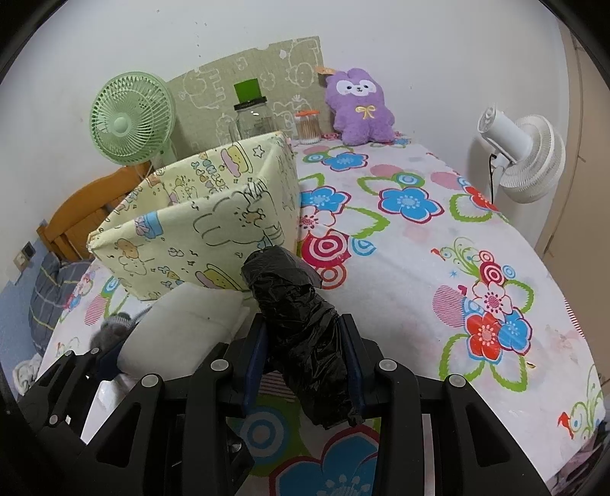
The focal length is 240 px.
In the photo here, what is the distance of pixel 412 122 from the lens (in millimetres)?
523

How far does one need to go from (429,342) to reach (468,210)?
0.608 ft

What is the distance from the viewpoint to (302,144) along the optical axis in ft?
1.680

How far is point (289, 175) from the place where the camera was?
22.0cm

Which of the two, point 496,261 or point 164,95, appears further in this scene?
point 164,95

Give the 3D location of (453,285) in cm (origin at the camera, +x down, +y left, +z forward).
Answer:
(1.9, -12.3, 16.4)

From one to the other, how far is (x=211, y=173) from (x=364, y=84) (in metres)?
0.401

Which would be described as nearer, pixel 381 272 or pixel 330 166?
pixel 381 272

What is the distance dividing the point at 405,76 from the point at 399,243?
0.550 metres

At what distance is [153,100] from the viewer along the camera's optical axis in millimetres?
297

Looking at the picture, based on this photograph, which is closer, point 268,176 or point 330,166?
point 268,176

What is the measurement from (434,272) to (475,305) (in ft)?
0.154

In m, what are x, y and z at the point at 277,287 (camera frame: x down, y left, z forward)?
(0.012, 0.012, 0.106)

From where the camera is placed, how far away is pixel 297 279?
4.38 inches

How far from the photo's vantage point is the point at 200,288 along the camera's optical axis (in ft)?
0.545

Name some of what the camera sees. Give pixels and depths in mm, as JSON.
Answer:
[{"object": "floral tabletop", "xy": [419, 244], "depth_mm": 204}, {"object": "purple plush", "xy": [359, 106], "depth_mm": 401}]

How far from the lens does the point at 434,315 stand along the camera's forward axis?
151 millimetres

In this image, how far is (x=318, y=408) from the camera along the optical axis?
0.092m
